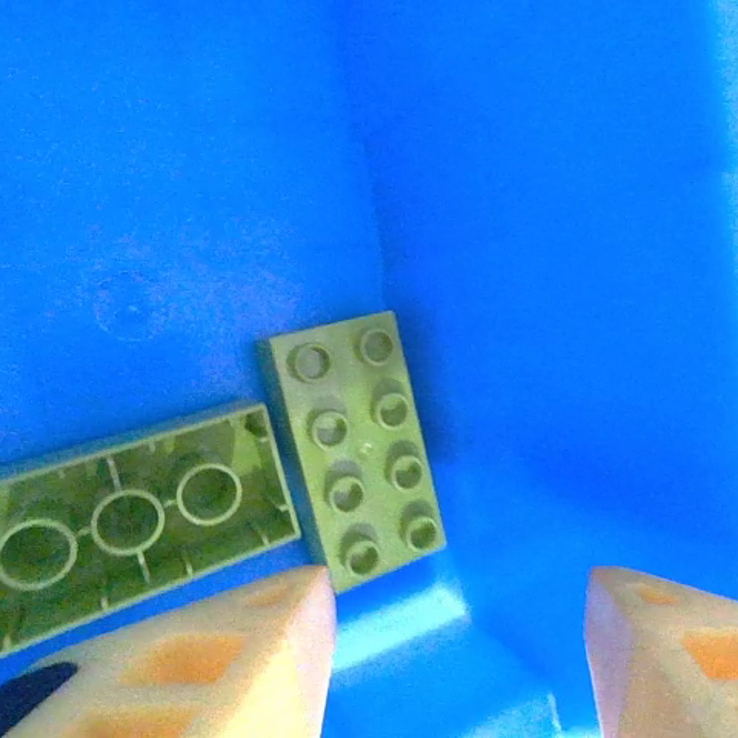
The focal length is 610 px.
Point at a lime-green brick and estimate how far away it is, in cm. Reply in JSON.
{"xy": [337, 375], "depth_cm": 14.4}
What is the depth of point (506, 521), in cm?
14.0
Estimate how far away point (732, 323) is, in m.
0.081
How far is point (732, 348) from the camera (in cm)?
8.1
